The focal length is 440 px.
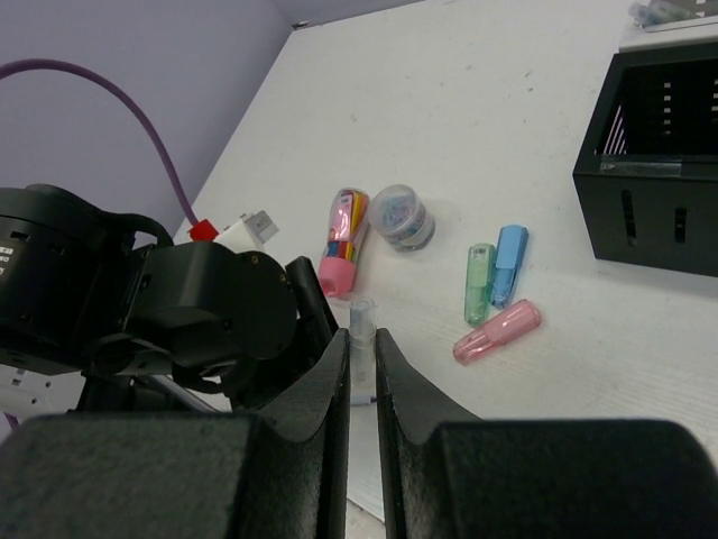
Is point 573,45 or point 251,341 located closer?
point 251,341

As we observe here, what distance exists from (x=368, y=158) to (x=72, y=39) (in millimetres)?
501

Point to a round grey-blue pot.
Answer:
(402,216)

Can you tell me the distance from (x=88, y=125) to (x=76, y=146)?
0.039 m

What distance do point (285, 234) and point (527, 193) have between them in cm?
33.7

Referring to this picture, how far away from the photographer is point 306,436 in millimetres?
67

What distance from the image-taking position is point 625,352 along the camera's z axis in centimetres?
34.9

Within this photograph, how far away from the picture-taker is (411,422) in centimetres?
7.4

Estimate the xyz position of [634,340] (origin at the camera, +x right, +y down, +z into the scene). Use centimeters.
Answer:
(21.3, 5.1, 34.9)

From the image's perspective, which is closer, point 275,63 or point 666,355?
point 666,355

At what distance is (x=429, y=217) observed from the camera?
48.8 cm

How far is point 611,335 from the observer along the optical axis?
36.0 centimetres

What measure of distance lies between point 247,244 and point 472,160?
299 mm

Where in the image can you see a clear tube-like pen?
[361,312]

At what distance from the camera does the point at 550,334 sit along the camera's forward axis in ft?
1.266

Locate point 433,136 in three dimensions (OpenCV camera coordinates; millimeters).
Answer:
(84, -179, 566)

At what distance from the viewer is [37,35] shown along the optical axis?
2.095ft

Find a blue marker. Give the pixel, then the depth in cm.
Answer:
(509,264), 42.0 cm

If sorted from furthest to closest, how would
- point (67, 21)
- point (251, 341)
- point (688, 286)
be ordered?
point (67, 21), point (688, 286), point (251, 341)

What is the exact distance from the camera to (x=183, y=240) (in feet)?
2.561
